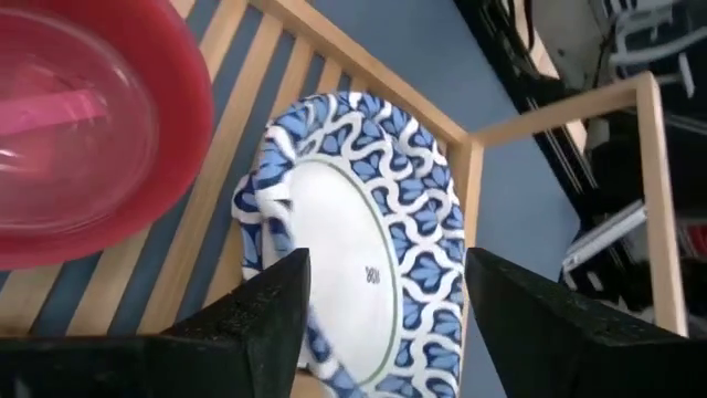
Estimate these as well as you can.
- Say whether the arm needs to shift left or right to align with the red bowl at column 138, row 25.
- left
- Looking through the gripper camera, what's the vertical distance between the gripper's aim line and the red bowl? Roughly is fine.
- 7 centimeters up
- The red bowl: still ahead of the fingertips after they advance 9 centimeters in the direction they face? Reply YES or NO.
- NO
